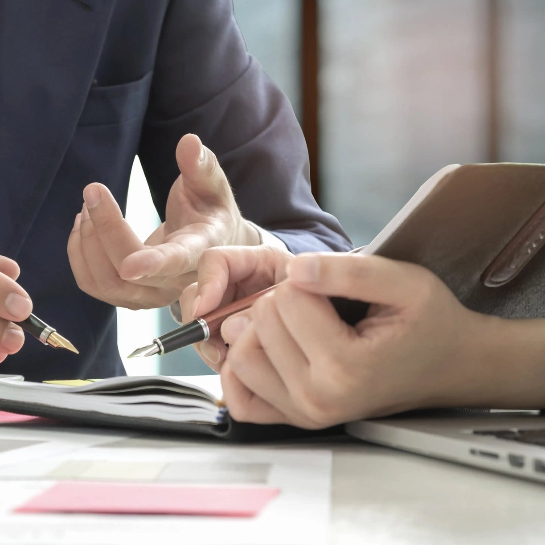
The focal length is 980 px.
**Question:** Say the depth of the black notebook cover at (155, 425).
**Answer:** about 40.0 centimetres

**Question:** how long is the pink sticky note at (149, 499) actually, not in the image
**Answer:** about 8.3 centimetres

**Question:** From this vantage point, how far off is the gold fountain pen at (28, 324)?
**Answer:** about 52.1 centimetres

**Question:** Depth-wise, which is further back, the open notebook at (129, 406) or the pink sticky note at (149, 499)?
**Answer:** the open notebook

